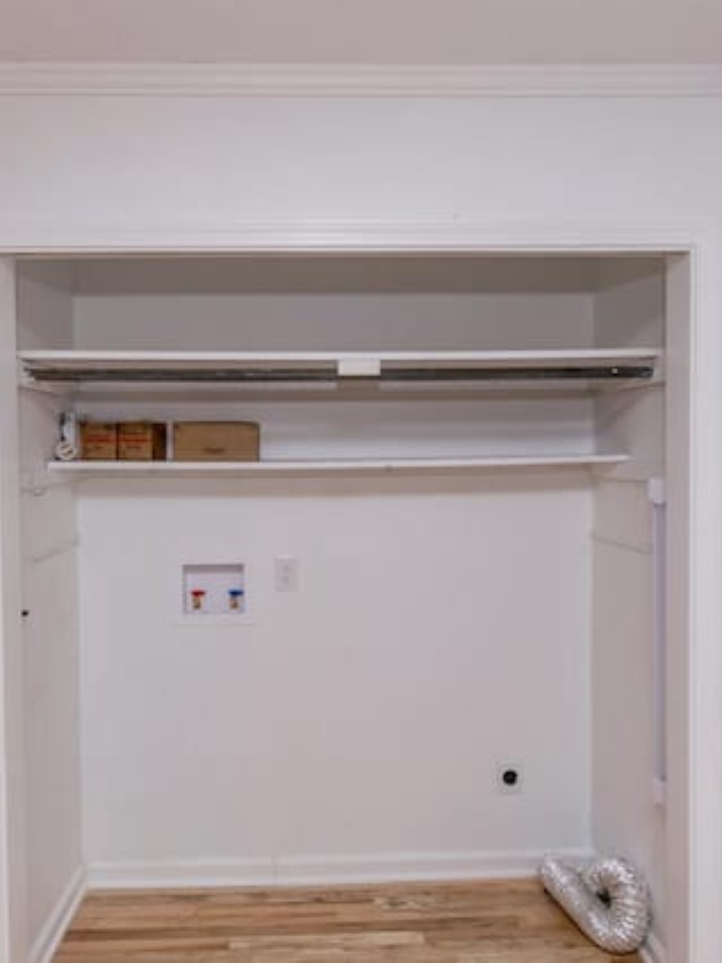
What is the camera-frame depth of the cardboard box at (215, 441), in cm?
273.0
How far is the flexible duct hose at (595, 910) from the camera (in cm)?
261.5
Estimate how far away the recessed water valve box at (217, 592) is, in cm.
302.9
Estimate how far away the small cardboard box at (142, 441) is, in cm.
271.5
